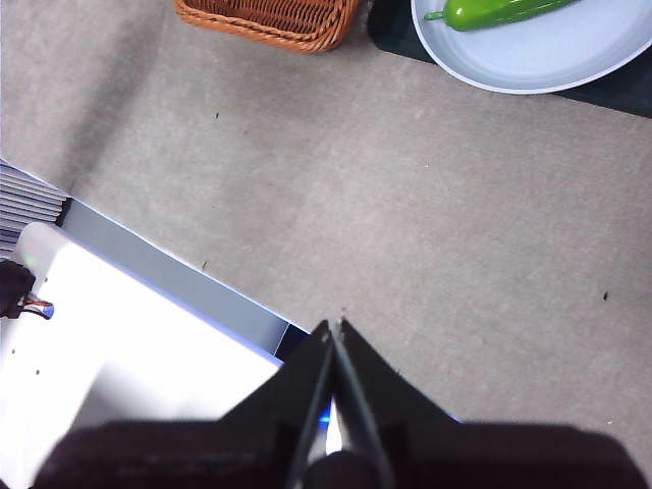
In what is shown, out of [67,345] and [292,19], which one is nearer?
[292,19]

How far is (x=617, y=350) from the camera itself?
1.037 feet

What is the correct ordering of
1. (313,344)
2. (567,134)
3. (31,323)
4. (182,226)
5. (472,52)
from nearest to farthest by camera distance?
1. (313,344)
2. (567,134)
3. (472,52)
4. (182,226)
5. (31,323)

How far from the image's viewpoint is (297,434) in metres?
0.07

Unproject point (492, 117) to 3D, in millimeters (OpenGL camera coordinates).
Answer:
(129, 102, -375)

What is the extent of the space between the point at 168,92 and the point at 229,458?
0.53m

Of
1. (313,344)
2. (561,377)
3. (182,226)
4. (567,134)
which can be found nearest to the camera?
(313,344)

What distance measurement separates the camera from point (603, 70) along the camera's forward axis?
32.5 centimetres

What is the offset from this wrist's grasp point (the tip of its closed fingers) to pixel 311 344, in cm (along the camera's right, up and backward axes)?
(-0.5, 0.1, 2.3)

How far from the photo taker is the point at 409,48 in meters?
0.41

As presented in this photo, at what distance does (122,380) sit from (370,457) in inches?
18.14

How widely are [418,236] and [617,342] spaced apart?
0.16 m

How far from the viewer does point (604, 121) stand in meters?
0.34

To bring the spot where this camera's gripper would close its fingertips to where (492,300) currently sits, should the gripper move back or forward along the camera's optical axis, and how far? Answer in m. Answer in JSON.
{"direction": "forward", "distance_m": 0.219}

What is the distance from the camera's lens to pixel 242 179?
46.1 cm

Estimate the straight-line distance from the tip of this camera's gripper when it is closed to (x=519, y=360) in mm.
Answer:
253

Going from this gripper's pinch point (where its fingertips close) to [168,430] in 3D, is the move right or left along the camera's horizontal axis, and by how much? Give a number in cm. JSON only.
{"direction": "left", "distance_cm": 2.0}

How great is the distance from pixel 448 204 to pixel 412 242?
0.143ft

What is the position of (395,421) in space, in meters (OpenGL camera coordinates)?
(0.011, -0.030, -0.079)

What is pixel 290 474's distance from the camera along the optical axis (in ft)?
0.23

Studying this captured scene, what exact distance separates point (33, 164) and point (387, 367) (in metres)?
0.65

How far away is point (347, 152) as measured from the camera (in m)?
0.42

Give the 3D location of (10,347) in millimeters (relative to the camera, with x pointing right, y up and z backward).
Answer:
(-381, -124, -543)

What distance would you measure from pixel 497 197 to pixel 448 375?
145 millimetres

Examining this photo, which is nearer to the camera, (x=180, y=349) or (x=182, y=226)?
(x=180, y=349)

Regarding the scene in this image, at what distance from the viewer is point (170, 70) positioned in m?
0.52

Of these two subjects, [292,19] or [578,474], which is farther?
[292,19]
